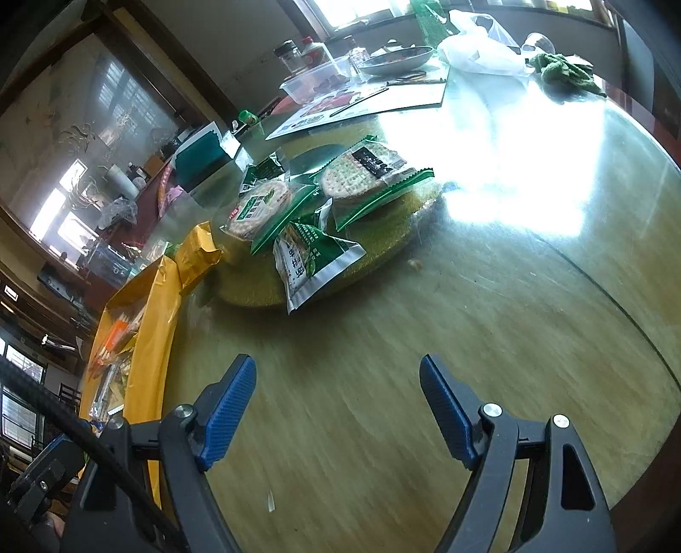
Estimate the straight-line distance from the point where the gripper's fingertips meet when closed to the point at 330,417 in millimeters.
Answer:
54

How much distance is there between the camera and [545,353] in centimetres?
11.2

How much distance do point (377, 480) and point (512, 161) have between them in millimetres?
270

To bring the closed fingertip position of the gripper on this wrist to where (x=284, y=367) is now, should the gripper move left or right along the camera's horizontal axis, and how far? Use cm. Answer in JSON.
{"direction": "left", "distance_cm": 4.2}

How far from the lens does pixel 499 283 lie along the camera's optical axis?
145mm

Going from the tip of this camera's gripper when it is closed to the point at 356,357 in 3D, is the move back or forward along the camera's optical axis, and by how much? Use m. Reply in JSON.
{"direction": "forward", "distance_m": 0.041}

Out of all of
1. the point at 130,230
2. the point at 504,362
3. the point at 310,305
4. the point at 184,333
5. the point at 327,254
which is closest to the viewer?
the point at 504,362

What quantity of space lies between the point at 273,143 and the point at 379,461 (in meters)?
0.473

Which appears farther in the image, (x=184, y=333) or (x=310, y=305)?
(x=184, y=333)

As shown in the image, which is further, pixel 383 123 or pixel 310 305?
pixel 383 123

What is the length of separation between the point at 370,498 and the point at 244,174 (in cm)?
36.2

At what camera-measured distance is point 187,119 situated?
125.6 centimetres

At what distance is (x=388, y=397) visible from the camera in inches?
5.78

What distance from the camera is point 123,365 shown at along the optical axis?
19.6cm

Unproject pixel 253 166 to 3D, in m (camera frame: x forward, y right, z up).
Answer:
(0.304, -0.110, 0.158)

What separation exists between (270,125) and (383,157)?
0.435 metres

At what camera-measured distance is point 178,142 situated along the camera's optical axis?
46.15 inches

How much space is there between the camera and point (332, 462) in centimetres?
13.9

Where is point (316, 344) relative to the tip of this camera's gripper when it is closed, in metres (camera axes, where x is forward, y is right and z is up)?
(0.059, -0.016, -0.005)

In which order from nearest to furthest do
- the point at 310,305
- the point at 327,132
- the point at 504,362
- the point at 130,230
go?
the point at 504,362
the point at 310,305
the point at 327,132
the point at 130,230

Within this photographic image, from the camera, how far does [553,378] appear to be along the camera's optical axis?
0.337 ft

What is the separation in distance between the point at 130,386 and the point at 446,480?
24.5cm

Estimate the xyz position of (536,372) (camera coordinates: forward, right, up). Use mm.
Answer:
(110, 111, -47)

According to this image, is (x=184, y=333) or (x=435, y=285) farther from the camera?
(x=184, y=333)

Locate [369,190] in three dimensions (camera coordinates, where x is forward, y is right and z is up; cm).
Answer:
(18.1, 2.3, 7.1)

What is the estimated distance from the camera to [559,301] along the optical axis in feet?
0.390

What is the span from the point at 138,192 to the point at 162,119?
0.575 meters
